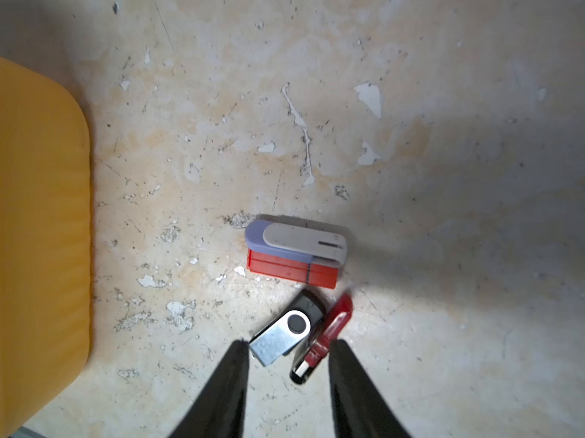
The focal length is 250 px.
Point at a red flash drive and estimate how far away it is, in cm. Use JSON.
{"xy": [339, 315], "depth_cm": 14.0}
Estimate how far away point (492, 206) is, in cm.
12.6
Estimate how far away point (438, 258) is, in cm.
13.4
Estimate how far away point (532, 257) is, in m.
0.12
